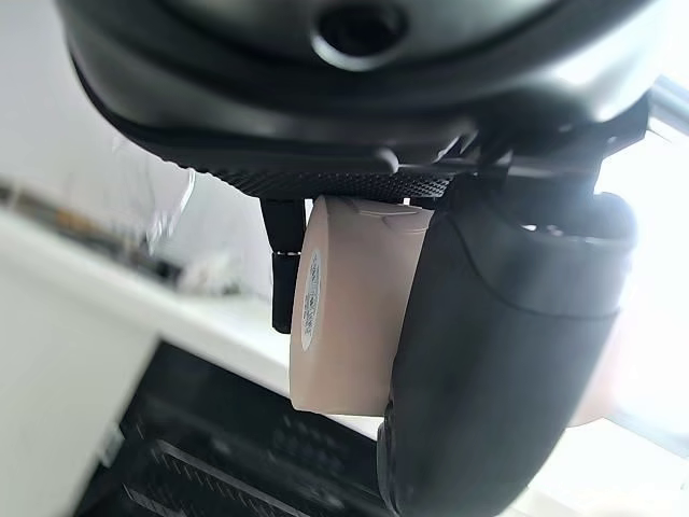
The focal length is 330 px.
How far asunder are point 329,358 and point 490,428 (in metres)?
0.041

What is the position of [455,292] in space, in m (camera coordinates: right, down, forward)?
(0.019, 0.005, 0.064)

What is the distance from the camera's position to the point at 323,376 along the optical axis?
86mm

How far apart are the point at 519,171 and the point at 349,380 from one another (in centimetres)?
6.2

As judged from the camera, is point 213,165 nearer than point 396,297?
Yes

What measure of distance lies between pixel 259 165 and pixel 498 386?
6.2 centimetres

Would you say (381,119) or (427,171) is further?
(427,171)

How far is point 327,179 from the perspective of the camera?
9.1 cm

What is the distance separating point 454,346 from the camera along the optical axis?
0.215 feet

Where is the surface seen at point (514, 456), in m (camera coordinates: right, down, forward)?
(0.032, 0.039, 0.069)

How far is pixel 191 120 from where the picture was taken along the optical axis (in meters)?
0.054

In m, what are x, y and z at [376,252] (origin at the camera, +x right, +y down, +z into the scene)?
(0.004, -0.005, 0.089)

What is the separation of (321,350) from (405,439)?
0.030m

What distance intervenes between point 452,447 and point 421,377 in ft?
0.053

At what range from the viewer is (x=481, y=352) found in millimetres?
62

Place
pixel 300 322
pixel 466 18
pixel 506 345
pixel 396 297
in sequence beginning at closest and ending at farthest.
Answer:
pixel 466 18, pixel 506 345, pixel 396 297, pixel 300 322

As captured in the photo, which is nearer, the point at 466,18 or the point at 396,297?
the point at 466,18

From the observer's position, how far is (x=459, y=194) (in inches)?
2.47

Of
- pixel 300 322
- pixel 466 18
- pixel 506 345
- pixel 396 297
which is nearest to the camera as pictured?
pixel 466 18

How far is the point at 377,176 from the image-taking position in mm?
92

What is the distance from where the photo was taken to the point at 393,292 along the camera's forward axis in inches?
3.38

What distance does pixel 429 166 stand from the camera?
6.6 cm

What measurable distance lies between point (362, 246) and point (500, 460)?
0.194 feet
